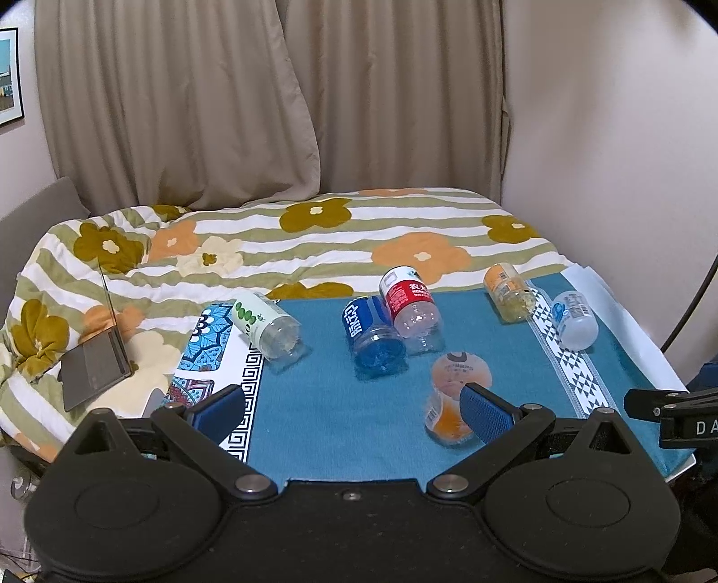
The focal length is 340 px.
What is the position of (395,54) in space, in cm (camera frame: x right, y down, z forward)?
(18.2, -108.3, 110.4)

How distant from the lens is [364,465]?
31.4 centimetres

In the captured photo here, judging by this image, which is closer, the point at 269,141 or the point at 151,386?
the point at 151,386

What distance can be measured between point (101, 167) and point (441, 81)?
164.6 cm

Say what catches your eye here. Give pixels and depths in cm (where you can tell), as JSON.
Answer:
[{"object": "floral quilt", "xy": [314, 242], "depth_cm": 104.9}, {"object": "laptop", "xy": [97, 363], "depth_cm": 66.8}, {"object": "blue cup", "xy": [376, 334], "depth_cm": 37.5}, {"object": "table", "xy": [323, 422], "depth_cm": 35.9}, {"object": "orange cup", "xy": [453, 395]}, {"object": "black clamp", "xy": [687, 424]}]

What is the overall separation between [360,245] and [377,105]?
2.443 feet

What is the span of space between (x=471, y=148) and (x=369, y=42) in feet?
2.280

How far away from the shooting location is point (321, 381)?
0.405m

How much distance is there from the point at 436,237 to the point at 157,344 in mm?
877

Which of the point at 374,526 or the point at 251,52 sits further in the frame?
the point at 251,52

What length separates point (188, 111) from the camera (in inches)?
45.91

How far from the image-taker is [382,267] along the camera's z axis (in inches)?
36.55

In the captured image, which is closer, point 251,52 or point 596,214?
point 596,214

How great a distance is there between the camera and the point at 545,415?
3.41 inches

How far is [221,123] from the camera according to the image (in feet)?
3.897

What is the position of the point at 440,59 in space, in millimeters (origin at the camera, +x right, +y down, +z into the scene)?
(391, -1105, 1131)

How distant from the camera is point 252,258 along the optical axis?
103.0 cm

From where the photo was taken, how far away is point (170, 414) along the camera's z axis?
0.087 meters
